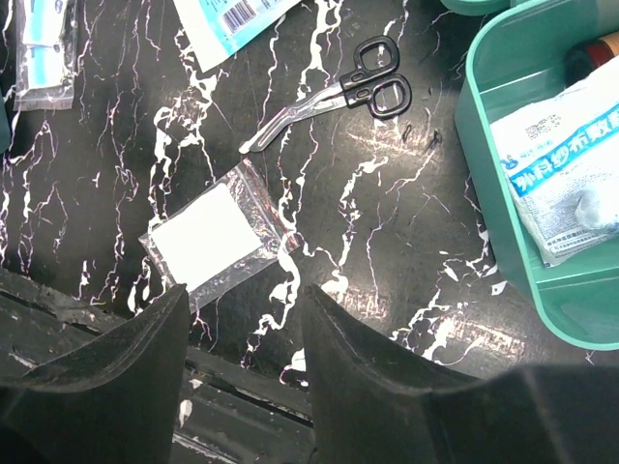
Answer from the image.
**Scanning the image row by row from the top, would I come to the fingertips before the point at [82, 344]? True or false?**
true

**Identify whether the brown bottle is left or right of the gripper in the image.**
right

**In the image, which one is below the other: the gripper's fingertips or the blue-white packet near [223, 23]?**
the gripper's fingertips

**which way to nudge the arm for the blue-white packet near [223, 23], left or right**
left

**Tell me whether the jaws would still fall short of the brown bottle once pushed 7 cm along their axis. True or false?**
true

